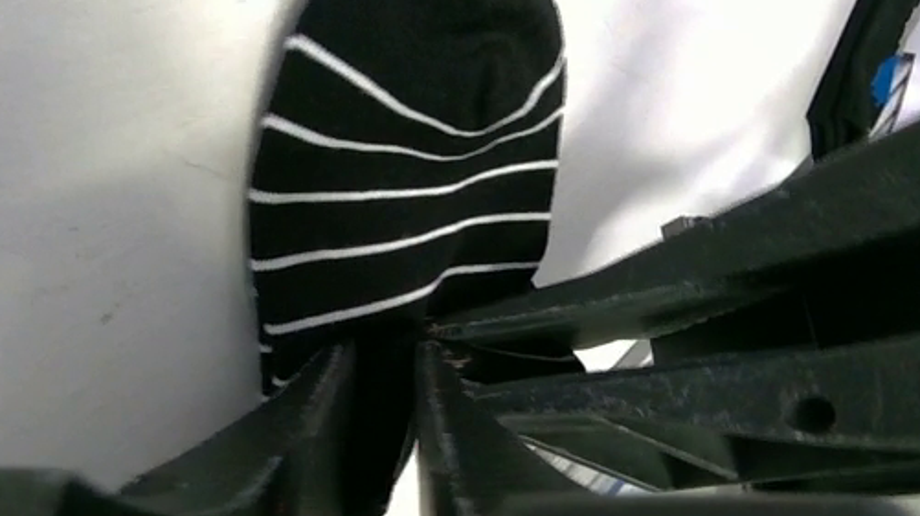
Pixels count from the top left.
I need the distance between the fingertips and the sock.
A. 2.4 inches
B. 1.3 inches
B.
